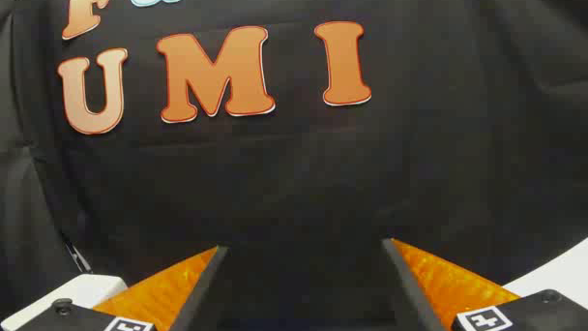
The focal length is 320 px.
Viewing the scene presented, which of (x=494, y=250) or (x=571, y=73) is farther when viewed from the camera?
(x=494, y=250)

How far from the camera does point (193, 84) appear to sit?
3.488 ft

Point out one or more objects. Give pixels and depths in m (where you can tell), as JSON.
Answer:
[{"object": "white block", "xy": [73, 289]}, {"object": "black cloth wall", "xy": [294, 187], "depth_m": 1.109}]

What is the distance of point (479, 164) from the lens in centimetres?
108.5

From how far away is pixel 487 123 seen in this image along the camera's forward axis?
1072 millimetres

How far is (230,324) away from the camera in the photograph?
4.068ft

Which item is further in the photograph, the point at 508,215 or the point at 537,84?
the point at 508,215

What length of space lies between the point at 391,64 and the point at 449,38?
295mm

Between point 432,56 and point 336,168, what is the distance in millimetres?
632

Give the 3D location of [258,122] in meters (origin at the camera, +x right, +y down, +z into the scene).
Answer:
(-0.123, -0.169, 1.086)

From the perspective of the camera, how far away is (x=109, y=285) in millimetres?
626

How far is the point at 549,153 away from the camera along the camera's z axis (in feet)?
2.931

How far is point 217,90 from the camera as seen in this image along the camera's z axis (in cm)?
106.9

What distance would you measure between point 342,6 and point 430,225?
41.23 inches

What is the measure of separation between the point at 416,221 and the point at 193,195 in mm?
829

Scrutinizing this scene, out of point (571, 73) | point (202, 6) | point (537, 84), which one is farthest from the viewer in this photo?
point (202, 6)

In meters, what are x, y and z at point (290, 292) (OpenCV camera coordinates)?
(-0.017, 0.590, 1.182)

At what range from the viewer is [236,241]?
1.137 metres
